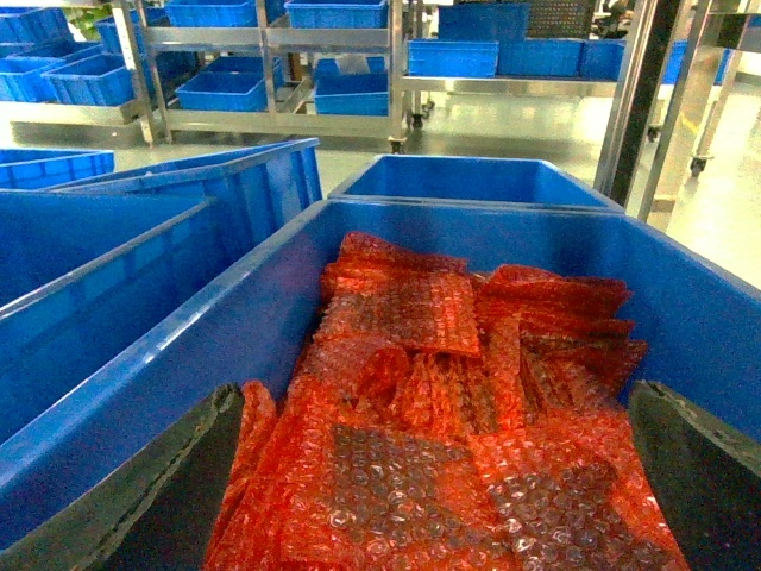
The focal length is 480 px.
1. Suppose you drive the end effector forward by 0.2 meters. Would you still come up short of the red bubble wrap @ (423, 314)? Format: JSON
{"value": true}
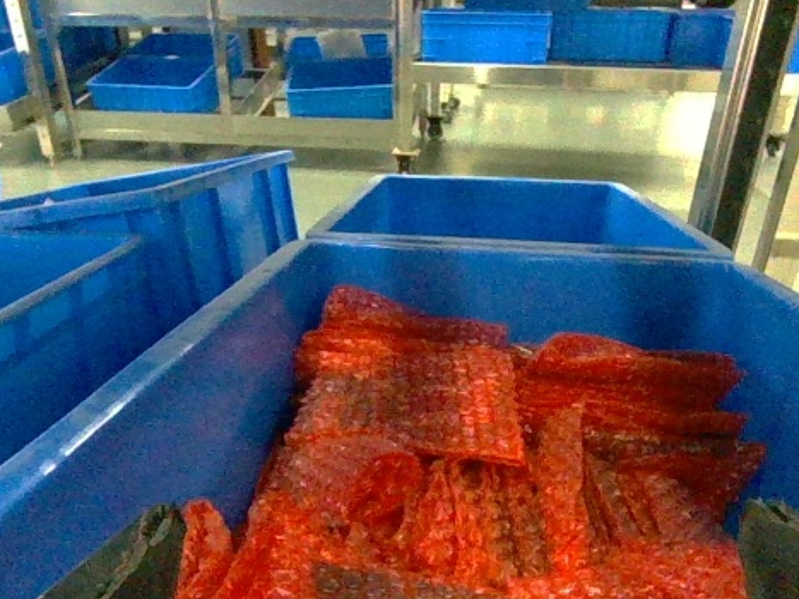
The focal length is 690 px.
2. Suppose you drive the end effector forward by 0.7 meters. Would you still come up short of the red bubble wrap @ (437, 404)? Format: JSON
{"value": false}
